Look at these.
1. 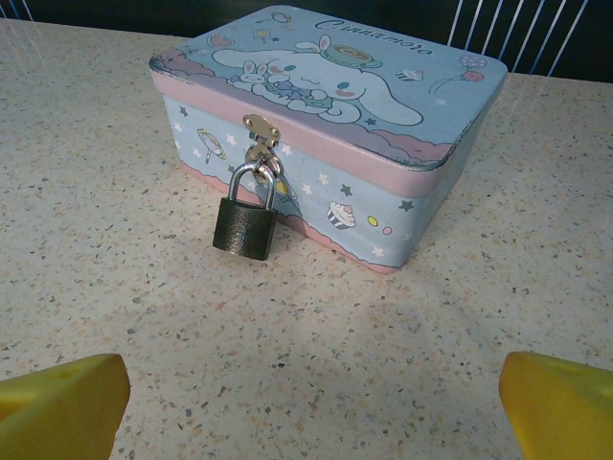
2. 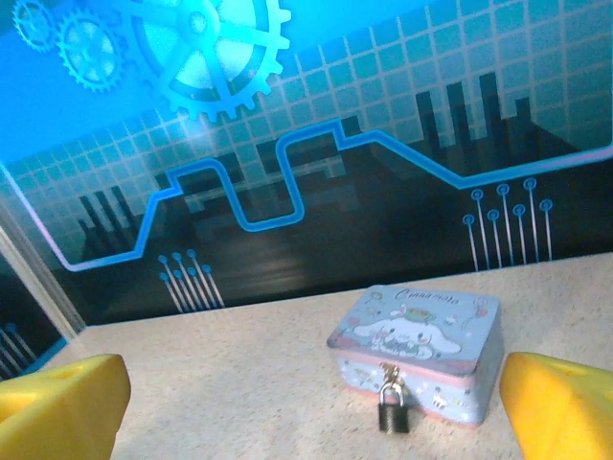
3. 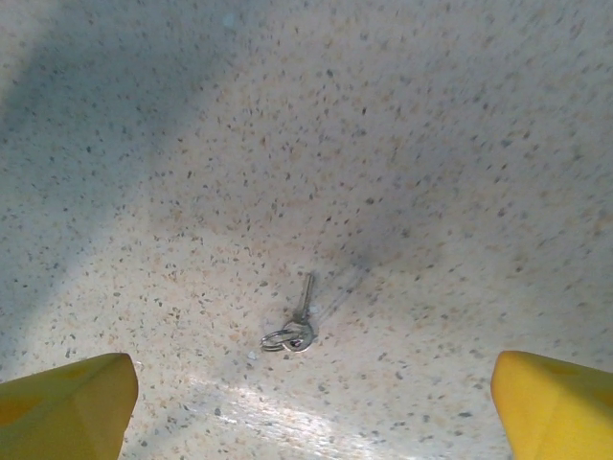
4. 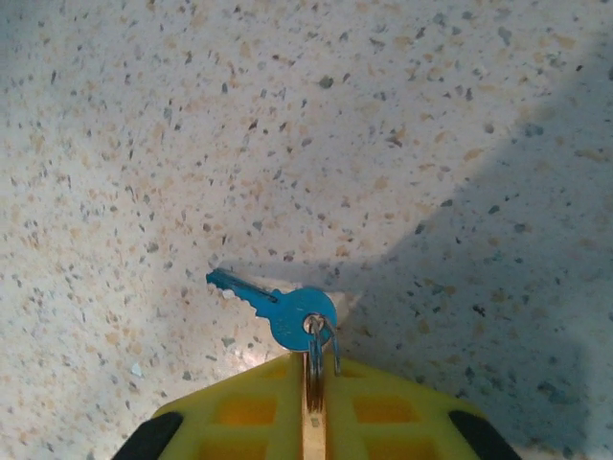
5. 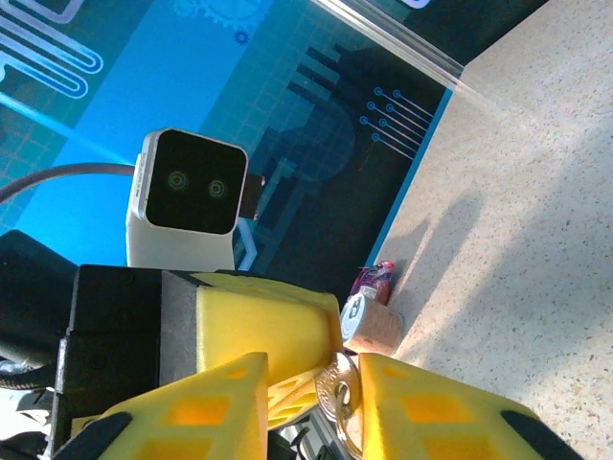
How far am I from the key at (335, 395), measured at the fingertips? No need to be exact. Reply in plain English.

From the fingertips, the distance to the key at (335, 395) comes to 7 millimetres.

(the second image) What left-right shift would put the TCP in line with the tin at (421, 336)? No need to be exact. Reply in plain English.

The left-right offset of the tin at (421, 336) with respect to the end effector is 124 millimetres right.

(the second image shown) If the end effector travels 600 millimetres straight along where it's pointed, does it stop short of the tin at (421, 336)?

nope

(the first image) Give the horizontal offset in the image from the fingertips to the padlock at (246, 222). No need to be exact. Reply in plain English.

The left/right gap between the gripper fingers and the padlock at (246, 222) measures 34 millimetres left.

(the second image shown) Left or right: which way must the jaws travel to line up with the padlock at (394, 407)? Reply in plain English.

Measured against the claw, the padlock at (394, 407) lies right.

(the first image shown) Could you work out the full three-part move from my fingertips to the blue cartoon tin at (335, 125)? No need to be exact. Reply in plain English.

Reaching the blue cartoon tin at (335, 125) means the fingers travel 11 millimetres right, 41 millimetres up and 105 millimetres forward.

